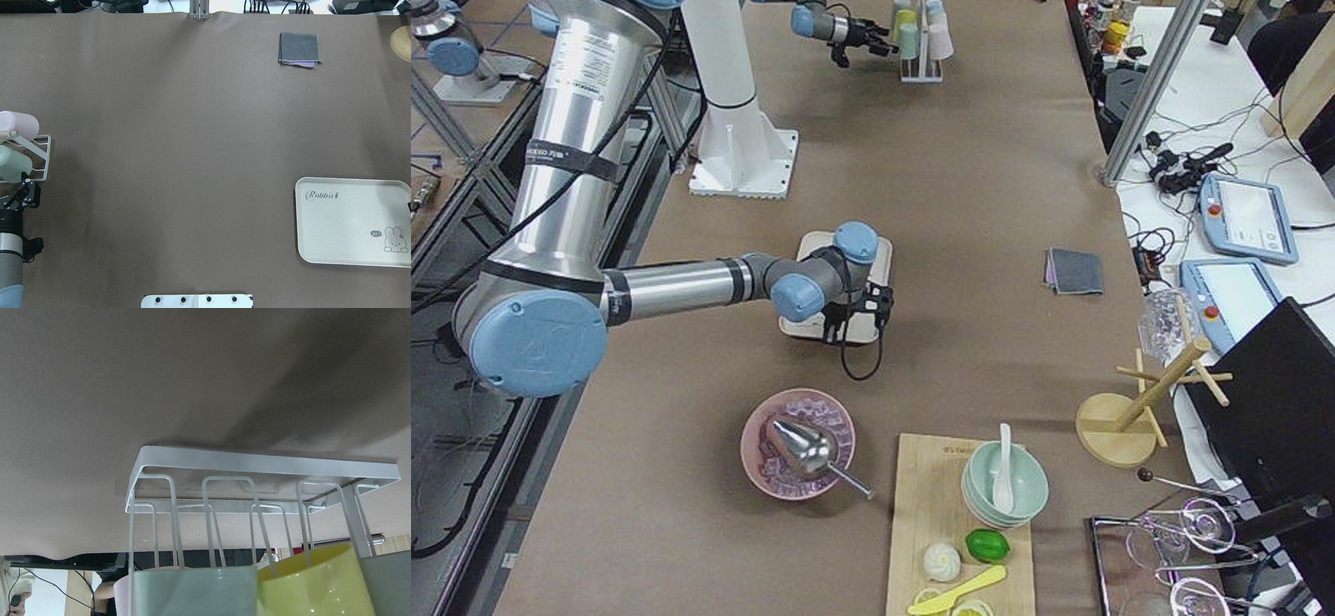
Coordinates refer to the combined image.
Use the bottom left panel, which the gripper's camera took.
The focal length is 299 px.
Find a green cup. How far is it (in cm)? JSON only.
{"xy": [199, 593], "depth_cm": 15.0}
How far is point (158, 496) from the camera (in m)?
0.311
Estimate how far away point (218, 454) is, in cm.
21.2
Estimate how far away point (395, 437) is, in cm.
21.3
